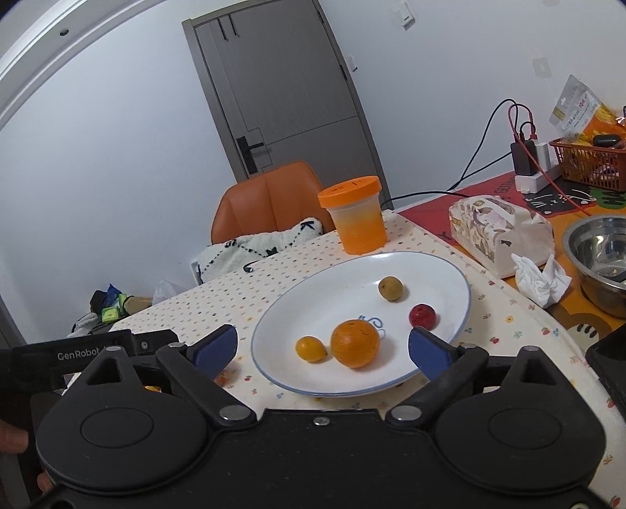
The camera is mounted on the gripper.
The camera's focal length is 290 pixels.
1. If an editor dragged the two together until they overlapped, respecting occlusion by depth, which of the crumpled tissue or the brown fruit at (390, 287) would get covered?
the brown fruit
2. If some code reports x(the brown fruit at (390, 287)) < x(the crumpled tissue) for this photo, which way across the image, right or left, does its x-axis run?
right
3. If someone said the brown fruit at (390, 287) is nearer the camera than the orange-lidded jar, would they be wrong or right?
right
4. After spinning the image a half circle, would the crumpled tissue lie right or left of centre?
left
5. To nest the red fruit at (421, 315) onto the small yellow-orange fruit at (310, 348), which horizontal direction must the red fruit at (421, 315) move as the camera sees it: left or right?
left
